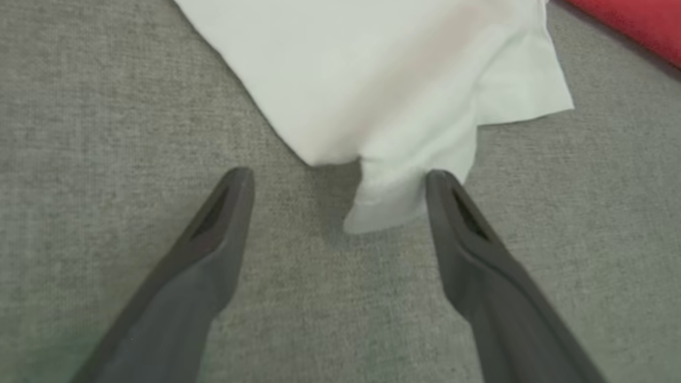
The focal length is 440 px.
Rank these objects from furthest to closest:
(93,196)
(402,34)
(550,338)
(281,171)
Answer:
(402,34) > (281,171) > (93,196) > (550,338)

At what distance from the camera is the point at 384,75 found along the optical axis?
12.8cm

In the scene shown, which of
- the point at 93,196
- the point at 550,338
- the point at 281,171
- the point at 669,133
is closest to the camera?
the point at 550,338

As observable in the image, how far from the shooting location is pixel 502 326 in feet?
0.232

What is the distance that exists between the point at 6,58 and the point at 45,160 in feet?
0.081

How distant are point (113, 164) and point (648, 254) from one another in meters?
0.205

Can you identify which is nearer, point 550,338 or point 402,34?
point 550,338

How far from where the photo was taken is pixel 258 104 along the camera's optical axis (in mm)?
113

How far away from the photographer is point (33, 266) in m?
0.084

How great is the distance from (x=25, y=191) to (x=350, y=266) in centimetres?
7.7

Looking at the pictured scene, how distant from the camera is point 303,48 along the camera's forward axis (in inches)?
4.76

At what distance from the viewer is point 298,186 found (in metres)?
0.114

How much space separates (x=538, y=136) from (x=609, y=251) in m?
0.054

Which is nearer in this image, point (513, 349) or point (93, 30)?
point (513, 349)

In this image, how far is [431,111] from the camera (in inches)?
4.59

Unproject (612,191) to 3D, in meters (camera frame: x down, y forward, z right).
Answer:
(0.000, 0.183, 0.113)

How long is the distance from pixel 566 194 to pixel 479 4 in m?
0.078

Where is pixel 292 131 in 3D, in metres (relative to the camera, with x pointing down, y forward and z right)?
(-0.016, 0.115, -0.013)

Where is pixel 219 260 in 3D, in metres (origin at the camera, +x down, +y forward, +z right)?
(0.013, 0.080, -0.022)

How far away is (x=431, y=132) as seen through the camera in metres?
0.115

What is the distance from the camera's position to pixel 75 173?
90mm

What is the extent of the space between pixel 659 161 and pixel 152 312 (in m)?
0.234

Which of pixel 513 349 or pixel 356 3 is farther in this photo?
pixel 356 3
